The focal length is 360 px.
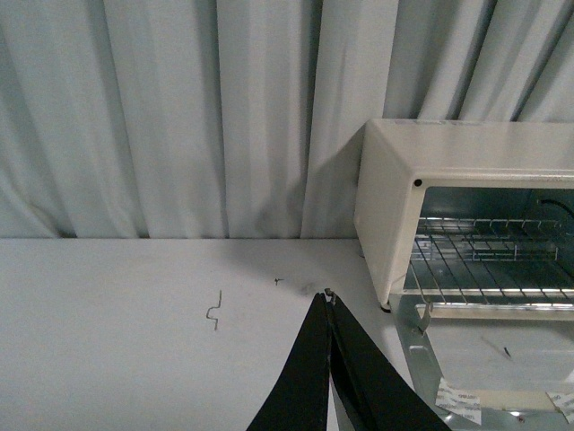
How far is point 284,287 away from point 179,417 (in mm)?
210

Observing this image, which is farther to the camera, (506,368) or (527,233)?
(527,233)

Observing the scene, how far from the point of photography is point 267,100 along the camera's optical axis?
0.46 m

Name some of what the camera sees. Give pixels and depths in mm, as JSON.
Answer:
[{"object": "oven", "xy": [395, 189], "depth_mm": 376}]

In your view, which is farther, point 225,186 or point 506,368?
point 225,186

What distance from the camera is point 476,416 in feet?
0.96

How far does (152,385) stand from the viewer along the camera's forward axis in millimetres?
366

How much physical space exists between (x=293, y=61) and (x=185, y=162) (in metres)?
0.20

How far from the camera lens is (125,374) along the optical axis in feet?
1.23

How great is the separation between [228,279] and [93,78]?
1.022 ft

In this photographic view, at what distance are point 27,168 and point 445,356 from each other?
0.61 m

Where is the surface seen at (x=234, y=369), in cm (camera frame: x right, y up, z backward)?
(-5.6, -16.0, -38.4)

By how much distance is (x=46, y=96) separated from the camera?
44.5 cm

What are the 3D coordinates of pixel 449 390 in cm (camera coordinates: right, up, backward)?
(14.2, -14.7, -30.9)

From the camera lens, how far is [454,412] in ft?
0.96

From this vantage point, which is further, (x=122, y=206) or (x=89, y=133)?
(x=122, y=206)

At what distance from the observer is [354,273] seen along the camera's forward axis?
523 millimetres

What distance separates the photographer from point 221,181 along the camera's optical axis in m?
0.53
